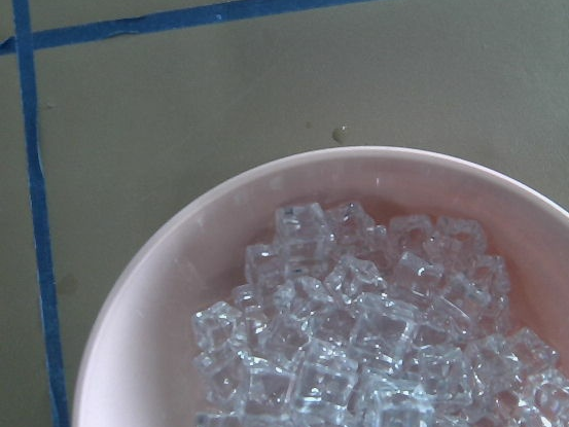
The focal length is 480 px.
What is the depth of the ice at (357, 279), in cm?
21.6
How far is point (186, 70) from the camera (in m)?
0.258
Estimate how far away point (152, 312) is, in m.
0.187
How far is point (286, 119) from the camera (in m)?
0.254
